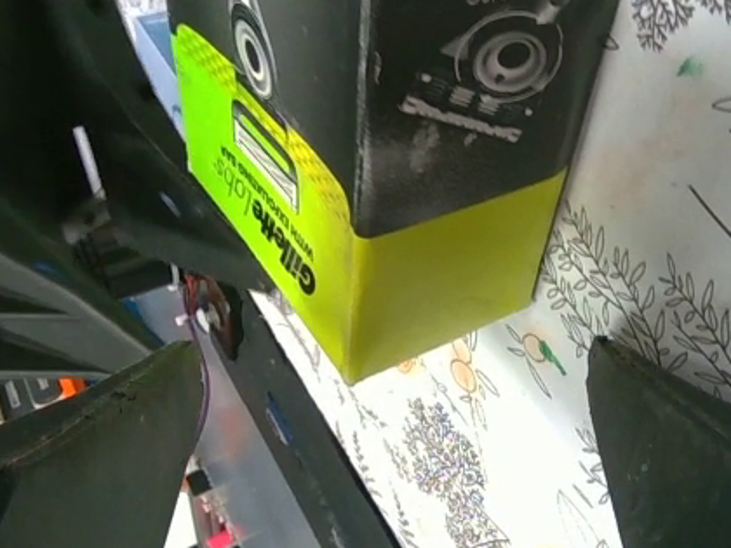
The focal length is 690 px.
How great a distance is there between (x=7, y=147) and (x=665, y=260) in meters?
0.200

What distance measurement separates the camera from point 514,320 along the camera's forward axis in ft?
0.598

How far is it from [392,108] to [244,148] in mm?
63

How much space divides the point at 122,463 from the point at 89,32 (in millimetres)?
168

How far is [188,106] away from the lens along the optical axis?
19.1 cm

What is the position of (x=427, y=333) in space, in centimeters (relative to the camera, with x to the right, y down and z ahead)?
(1.4, 1.3, 15.5)

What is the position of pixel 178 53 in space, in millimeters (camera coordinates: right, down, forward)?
(-50, -59, 184)

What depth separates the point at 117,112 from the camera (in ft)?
0.759

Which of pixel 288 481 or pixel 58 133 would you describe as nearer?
pixel 58 133

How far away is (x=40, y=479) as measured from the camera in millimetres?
84

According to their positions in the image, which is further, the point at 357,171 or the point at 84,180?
the point at 84,180

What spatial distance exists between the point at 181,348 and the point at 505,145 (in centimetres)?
7.5

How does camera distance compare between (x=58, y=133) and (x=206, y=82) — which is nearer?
(x=206, y=82)

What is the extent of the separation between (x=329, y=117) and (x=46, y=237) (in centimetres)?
11.7

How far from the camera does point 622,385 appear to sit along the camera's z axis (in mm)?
123

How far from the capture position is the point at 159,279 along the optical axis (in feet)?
1.616

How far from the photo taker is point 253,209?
17.3cm

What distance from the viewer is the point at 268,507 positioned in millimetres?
571

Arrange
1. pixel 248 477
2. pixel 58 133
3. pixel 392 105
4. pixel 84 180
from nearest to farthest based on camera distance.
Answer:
pixel 392 105 → pixel 58 133 → pixel 84 180 → pixel 248 477

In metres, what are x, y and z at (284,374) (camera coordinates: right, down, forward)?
(-0.048, 0.060, 0.411)

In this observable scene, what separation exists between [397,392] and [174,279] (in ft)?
0.925

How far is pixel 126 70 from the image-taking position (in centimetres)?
23.5

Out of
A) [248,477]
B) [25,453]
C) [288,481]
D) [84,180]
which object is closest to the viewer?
[25,453]
